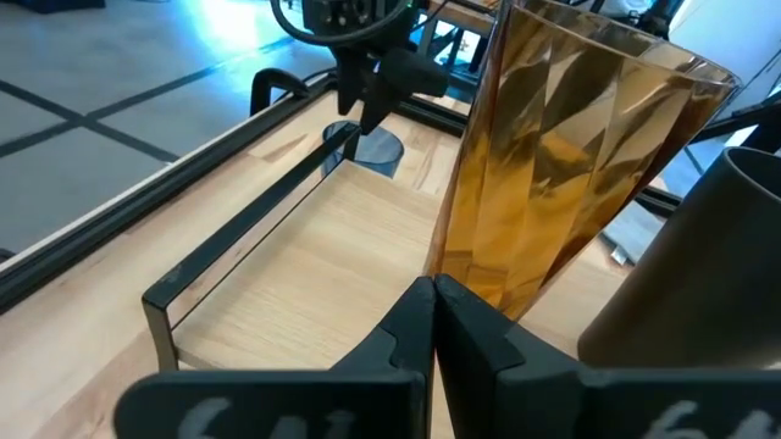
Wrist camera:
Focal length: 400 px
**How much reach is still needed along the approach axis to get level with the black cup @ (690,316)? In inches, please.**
2.0 in

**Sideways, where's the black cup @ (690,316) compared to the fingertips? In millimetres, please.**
right by 119 mm

